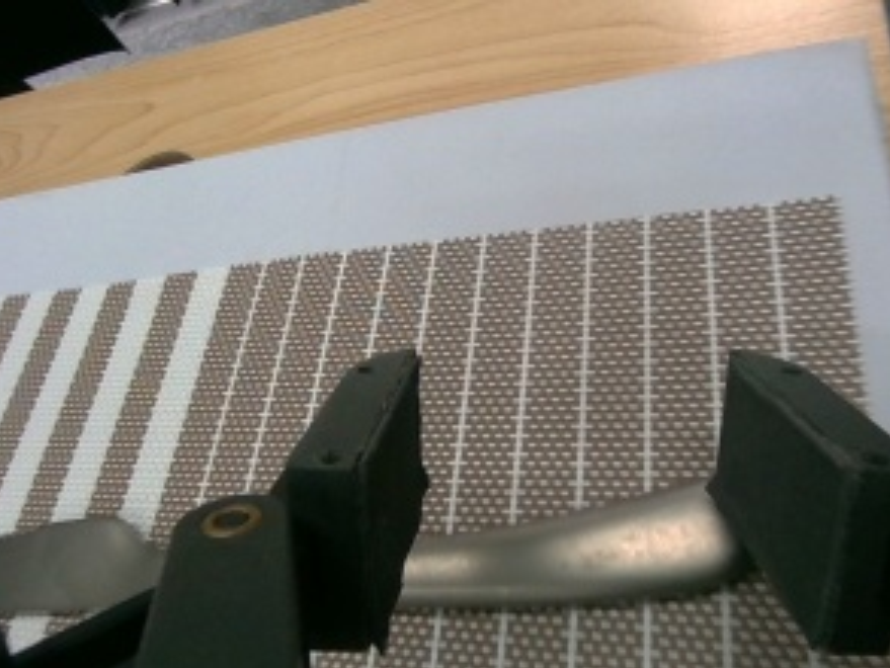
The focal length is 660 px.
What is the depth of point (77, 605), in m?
0.14
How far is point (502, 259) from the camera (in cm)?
15.6
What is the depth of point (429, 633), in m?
0.12
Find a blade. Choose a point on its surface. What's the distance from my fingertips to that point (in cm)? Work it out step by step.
Where the fingertips would meet: pixel (566, 414), depth ≈ 11.2 cm
Blade: pixel (74, 566), depth ≈ 14.7 cm
Ahead = object depth − fingertip depth = 14.7 − 11.2 = 3.5 cm
Right of the fingertips ≈ -10.8 cm
Down from the fingertips ≈ 3.7 cm
Distance = √(ahead² + right² + down²) = √(3.5² + (-10.8)² + 3.7²) = 11.9 cm
